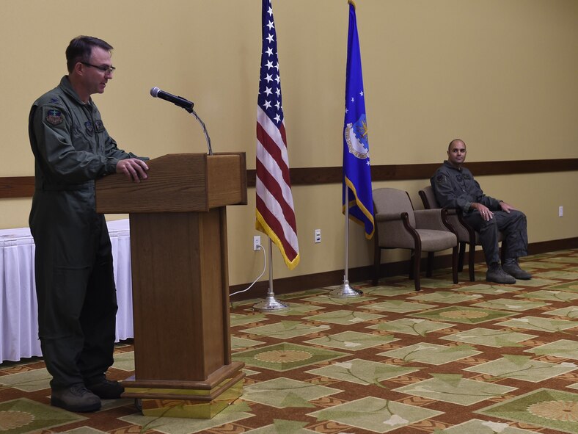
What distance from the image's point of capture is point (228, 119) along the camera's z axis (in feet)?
20.4

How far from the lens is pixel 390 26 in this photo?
294 inches

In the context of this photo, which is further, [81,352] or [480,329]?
[480,329]

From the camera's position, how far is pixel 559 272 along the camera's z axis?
7652 mm

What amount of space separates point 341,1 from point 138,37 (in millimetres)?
2147

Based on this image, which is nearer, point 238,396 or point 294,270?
point 238,396

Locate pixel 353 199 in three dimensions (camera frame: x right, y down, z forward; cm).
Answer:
(54, -15, 671)

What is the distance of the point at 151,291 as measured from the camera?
130 inches

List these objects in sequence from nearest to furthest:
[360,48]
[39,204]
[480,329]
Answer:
[39,204] → [480,329] → [360,48]

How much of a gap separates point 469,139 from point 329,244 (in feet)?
7.41

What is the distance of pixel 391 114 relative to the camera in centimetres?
751

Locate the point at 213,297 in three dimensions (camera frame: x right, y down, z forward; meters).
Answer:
(-0.32, 0.34, 3.40)

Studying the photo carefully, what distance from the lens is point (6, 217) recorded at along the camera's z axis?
4.91 metres

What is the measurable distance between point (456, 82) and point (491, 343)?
164 inches

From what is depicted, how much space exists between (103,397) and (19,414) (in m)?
0.37

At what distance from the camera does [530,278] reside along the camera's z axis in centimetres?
720

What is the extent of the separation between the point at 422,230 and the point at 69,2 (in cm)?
355

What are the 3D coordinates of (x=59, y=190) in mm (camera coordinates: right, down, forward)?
(-965, -111, 3363)

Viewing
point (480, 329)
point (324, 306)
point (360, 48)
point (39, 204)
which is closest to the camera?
point (39, 204)

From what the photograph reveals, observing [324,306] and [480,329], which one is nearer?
[480,329]

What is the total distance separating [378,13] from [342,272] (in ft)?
7.82

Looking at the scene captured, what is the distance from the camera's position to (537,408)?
3324mm

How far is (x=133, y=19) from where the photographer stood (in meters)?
5.58
